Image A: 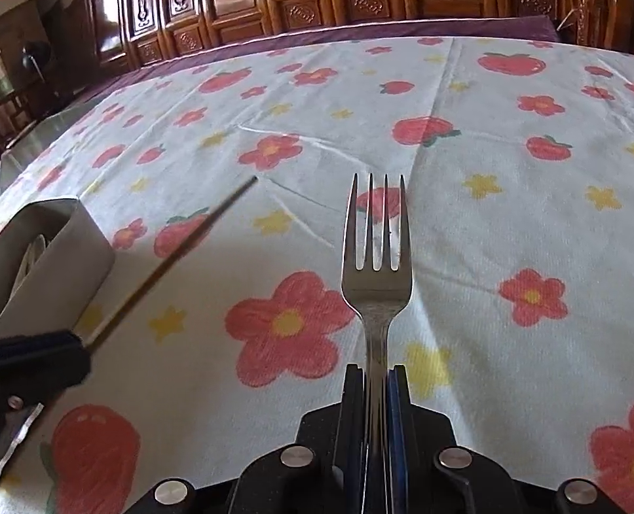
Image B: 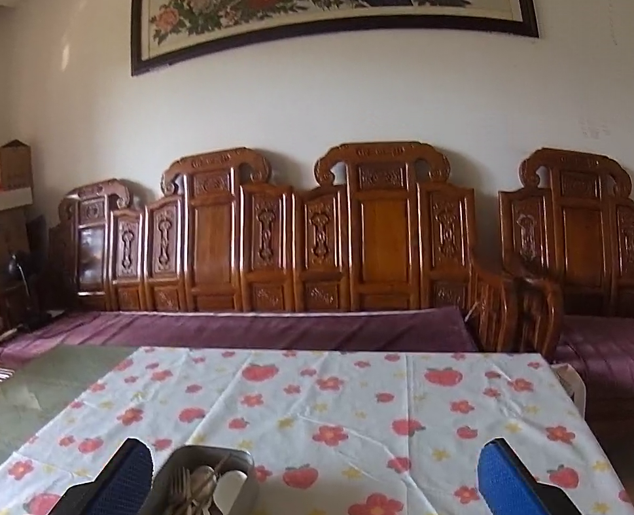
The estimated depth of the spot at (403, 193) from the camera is 1528 mm.
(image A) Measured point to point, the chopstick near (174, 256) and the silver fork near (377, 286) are 170 mm apart.
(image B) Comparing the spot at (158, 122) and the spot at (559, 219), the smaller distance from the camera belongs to the spot at (559, 219).
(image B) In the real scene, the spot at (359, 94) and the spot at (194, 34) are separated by 820 mm, point to point.
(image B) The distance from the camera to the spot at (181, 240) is 1728 mm.
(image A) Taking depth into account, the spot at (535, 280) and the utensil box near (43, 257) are 294 mm apart.
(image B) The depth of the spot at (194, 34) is 1618 mm.
